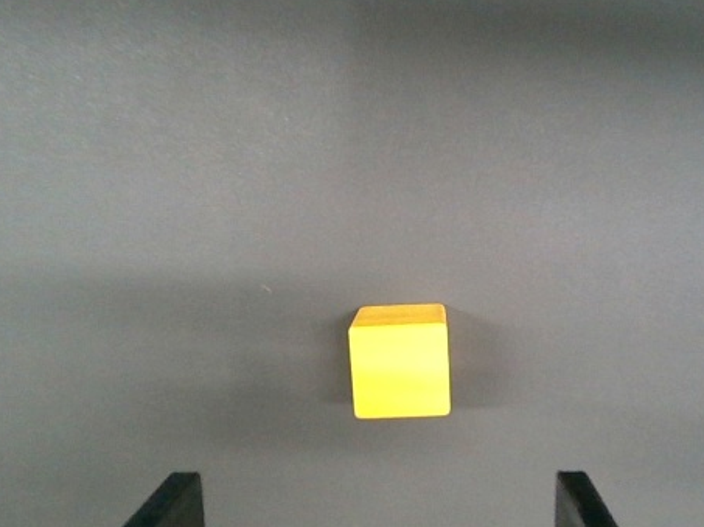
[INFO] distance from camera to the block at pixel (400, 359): 30.8 cm
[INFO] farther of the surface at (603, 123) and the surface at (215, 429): The surface at (215, 429)
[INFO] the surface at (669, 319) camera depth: 33.8 cm
